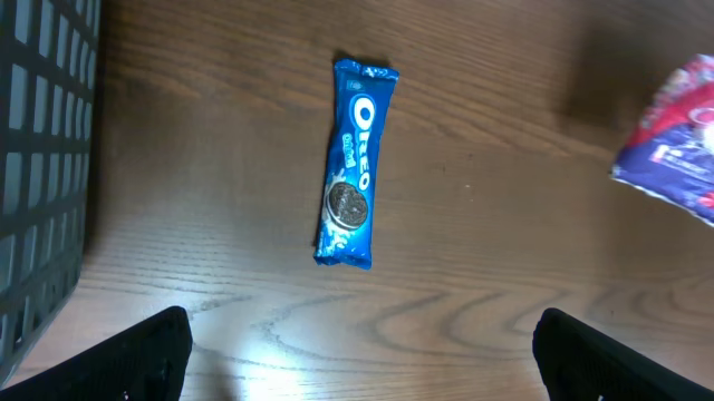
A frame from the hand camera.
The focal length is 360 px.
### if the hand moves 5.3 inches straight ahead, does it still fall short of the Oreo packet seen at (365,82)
Yep

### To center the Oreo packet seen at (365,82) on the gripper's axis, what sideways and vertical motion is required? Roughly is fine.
That's 0 inches to the right and 1 inch up.

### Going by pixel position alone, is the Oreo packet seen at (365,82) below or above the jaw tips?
In the 2D image, the Oreo packet seen at (365,82) is above the jaw tips.

